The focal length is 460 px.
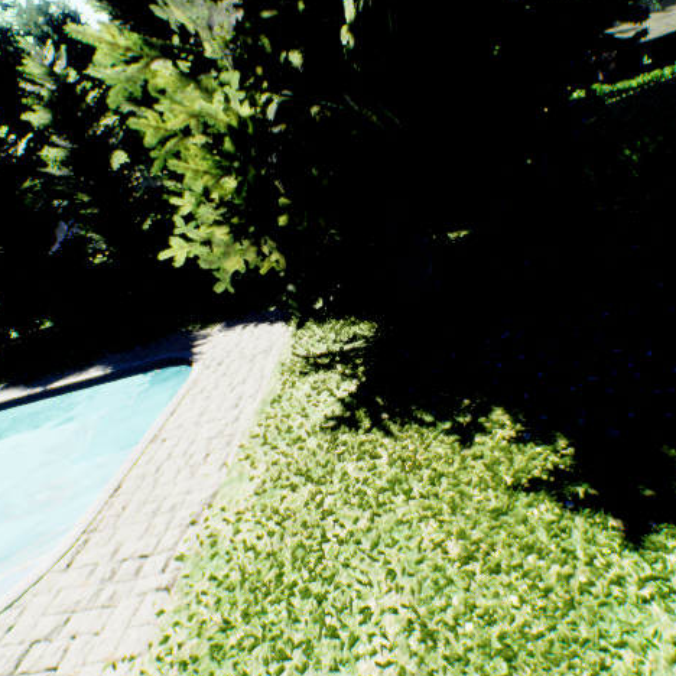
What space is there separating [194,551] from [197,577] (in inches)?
20.0

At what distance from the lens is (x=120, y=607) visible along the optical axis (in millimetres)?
6225

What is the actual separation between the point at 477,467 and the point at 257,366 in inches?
278

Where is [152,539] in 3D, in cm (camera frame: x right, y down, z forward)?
(-284, 307, 724)

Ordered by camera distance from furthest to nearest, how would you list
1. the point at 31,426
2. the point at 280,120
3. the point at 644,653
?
the point at 31,426
the point at 280,120
the point at 644,653

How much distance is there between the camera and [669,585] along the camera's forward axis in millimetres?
4327

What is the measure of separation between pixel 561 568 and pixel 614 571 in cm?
47

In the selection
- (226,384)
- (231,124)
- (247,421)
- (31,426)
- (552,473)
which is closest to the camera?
(552,473)

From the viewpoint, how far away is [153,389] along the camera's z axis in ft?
51.9

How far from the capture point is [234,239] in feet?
33.7

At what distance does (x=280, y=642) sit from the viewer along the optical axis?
16.7 feet

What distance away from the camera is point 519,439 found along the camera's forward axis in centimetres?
661

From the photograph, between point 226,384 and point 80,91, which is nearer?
point 226,384

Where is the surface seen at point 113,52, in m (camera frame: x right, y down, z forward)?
(-4.03, -5.13, 8.06)

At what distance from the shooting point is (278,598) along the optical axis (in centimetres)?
550

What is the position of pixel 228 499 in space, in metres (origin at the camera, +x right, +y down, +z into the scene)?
(-1.74, 2.56, 7.55)

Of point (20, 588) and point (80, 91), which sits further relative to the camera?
point (80, 91)

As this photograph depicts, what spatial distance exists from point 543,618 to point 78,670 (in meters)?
5.19

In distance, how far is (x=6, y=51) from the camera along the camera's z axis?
115 ft

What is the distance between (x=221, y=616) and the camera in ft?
18.3

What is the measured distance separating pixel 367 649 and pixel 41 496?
44.2 feet

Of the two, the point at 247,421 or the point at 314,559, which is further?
the point at 247,421

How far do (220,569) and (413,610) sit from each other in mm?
2717
